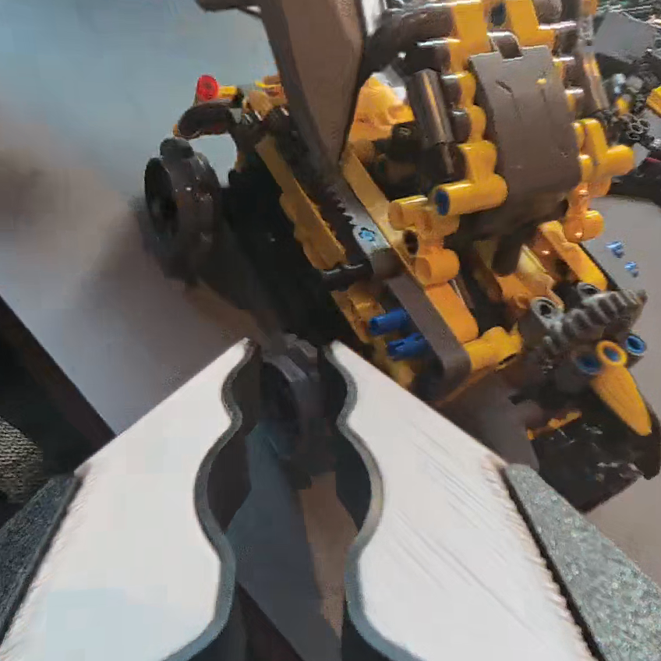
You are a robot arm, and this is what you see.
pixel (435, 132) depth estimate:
146 mm
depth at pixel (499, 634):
69 mm
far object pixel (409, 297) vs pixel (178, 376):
pixel (178, 376)
